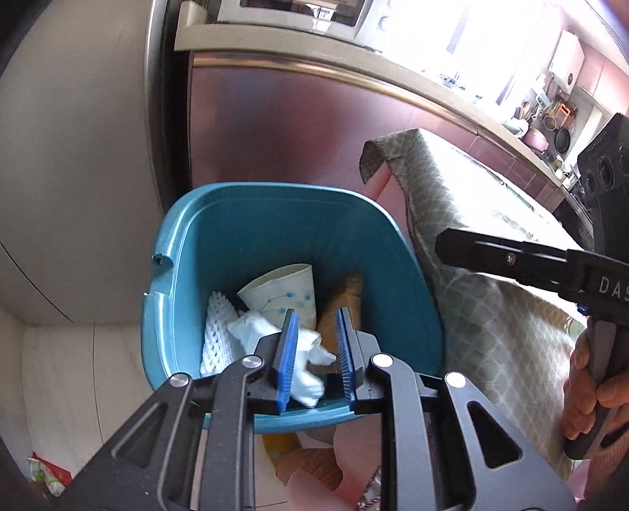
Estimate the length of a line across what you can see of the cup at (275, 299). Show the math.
Real size ≈ 8.1 cm
Edges: (244, 302), (314, 296)
Apparent size = √((314 - 244)² + (302 - 296)²) = 70 px
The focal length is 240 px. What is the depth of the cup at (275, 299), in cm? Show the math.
Distance = focal length · real size / apparent size = 240 · 8.1 / 70 = 27.8 cm
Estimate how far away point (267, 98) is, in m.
0.34
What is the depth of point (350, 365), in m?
0.08
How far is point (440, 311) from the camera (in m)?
0.14
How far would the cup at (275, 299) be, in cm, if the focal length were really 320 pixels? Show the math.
Distance = focal length · real size / apparent size = 320 · 8.1 / 70 = 37.0 cm
